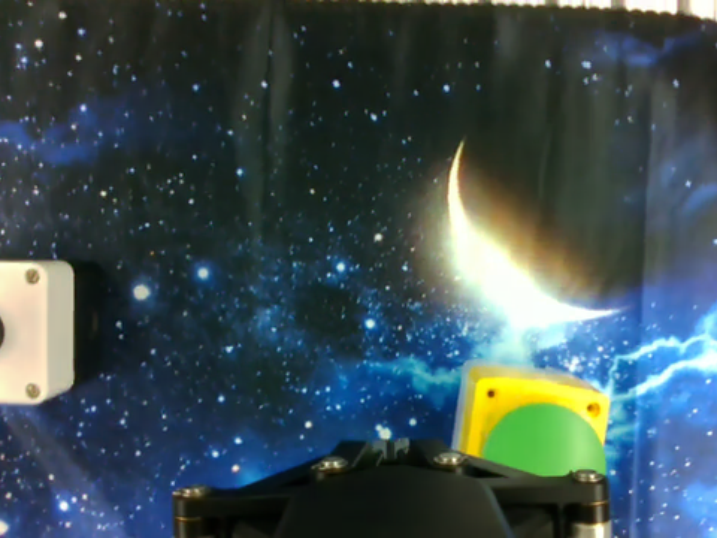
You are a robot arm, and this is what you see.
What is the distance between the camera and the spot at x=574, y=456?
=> 32.1 cm
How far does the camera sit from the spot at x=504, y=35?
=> 40.2 cm
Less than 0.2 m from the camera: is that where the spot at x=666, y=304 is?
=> no
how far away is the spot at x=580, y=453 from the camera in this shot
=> 32.1 cm
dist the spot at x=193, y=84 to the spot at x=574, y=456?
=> 29.9 cm
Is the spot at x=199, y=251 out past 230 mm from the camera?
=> yes
